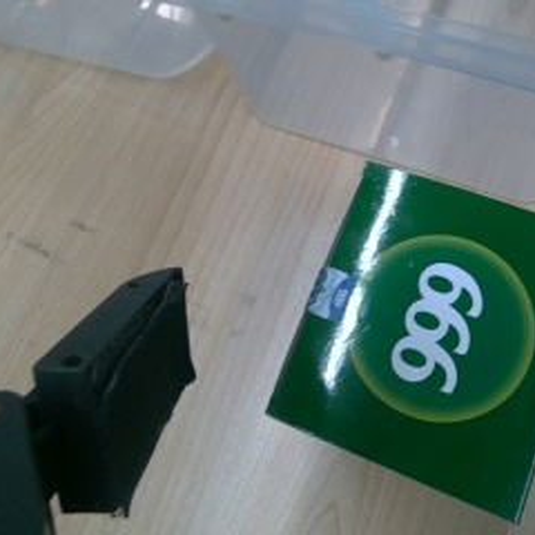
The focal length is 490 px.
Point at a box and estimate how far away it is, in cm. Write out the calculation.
Location: (415, 382)
Endpoints: (392, 466), (482, 197)
Apparent span = sqrt((482 - 392)^2 + (466 - 197)^2) = 284 px
Physical span ≈ 8.4 cm
Depth = focal length * physical span / apparent span = 490 * 8.4 / 284 = 14.5 cm
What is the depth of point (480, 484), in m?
0.132
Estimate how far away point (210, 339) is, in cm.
23.0
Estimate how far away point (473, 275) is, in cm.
14.4
